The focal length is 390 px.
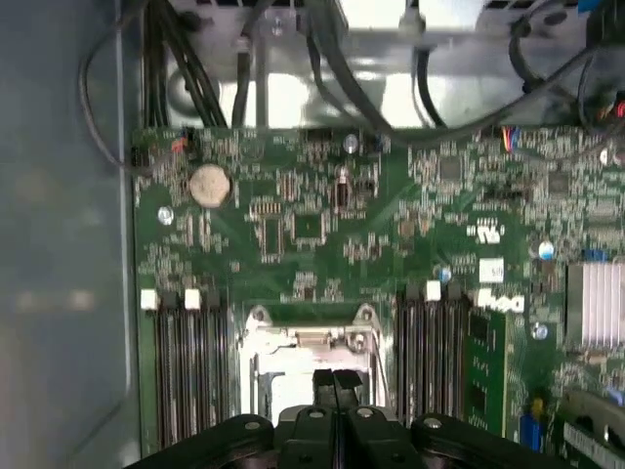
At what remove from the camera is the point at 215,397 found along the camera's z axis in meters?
0.20

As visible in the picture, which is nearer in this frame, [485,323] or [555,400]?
[485,323]

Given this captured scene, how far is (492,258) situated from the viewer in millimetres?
202

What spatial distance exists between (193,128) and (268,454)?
0.15 meters

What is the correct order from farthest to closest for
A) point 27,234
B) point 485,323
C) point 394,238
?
1. point 394,238
2. point 485,323
3. point 27,234

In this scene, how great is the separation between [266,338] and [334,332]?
0.04m

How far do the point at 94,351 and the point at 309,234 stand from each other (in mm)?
110

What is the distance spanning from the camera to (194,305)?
18.1 cm

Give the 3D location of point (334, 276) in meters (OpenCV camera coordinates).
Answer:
(0.013, 0.019, 0.200)

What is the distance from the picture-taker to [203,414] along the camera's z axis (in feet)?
0.65

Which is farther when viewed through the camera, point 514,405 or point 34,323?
point 514,405

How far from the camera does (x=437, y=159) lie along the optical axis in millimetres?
200

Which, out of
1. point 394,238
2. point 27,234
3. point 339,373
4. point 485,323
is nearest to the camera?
point 27,234

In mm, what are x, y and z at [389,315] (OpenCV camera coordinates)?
(41, 40, 202)

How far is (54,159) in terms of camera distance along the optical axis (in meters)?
0.14

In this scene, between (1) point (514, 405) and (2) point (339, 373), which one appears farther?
(1) point (514, 405)

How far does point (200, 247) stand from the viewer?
19.7 cm

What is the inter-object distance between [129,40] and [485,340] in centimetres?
22.9

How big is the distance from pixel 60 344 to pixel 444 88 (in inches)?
8.51

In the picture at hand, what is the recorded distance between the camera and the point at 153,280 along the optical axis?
197mm

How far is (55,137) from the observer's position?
5.44 inches

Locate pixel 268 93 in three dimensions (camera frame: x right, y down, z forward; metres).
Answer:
(-0.023, -0.079, 0.210)
